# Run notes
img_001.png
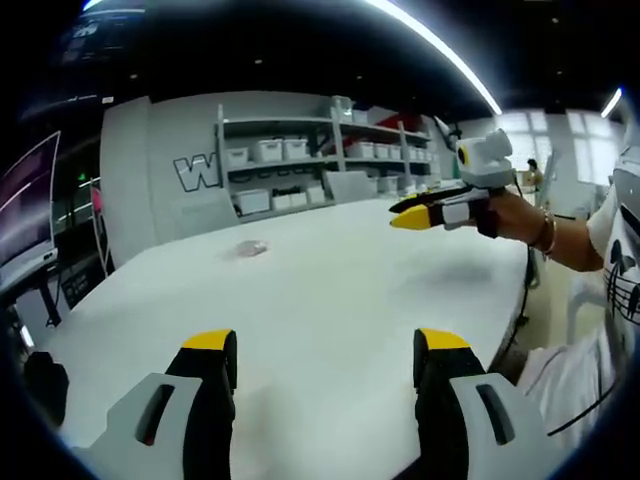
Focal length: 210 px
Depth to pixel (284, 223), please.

0.95 m

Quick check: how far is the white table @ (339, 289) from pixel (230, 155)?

2.44 m

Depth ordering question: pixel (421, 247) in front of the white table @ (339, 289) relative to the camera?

nope

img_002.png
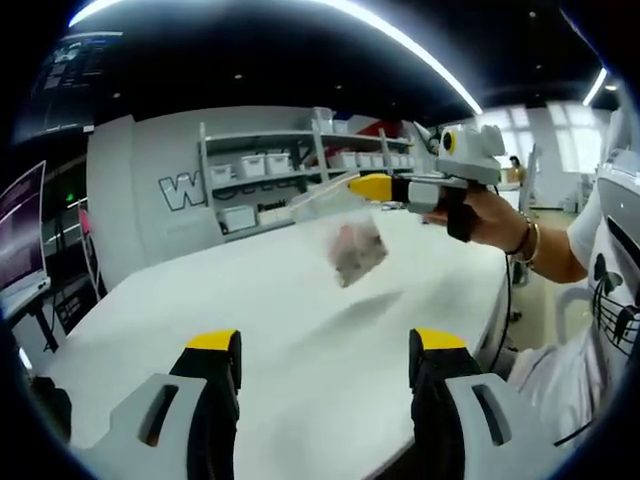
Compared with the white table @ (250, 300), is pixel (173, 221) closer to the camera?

nope

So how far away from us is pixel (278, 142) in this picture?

2.77 m

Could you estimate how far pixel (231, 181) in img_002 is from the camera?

2.16 m

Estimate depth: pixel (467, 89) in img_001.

2.77 m

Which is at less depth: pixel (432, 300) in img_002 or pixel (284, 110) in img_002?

pixel (432, 300) in img_002

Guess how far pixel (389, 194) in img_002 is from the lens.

0.21 m

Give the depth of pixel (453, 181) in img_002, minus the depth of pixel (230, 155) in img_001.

-1.97 m

